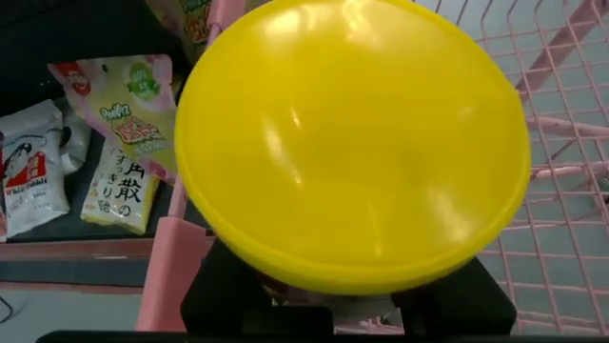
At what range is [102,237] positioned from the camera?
0.485 metres

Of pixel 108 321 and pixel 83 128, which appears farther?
pixel 108 321

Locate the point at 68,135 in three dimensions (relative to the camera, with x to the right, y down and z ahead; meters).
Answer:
(-0.420, -0.066, 0.568)

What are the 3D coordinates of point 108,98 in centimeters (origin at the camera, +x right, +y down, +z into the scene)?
(-20.1, -7.7, 32.8)

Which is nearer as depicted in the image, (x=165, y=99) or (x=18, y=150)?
(x=165, y=99)

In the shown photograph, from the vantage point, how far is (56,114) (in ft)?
1.829

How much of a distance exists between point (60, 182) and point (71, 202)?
3.9 cm

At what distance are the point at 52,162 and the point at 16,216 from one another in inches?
4.60

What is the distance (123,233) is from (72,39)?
0.297 metres

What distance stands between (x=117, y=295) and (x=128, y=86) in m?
0.959

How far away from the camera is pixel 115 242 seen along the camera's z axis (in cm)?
47.9

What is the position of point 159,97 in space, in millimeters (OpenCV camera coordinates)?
(-132, -69, 291)

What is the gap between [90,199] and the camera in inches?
19.18

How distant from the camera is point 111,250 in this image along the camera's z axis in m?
0.495

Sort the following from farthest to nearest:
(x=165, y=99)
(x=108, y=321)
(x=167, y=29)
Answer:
(x=108, y=321) → (x=167, y=29) → (x=165, y=99)

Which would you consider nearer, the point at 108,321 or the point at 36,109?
the point at 36,109

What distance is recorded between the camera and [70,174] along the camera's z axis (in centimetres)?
56.4

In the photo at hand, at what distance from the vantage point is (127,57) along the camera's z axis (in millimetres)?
296

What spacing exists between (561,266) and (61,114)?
1112 mm

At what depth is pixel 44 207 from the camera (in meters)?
0.525

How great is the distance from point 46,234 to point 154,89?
1.374 feet

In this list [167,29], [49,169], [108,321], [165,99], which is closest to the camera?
[165,99]

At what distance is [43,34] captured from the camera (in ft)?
1.520
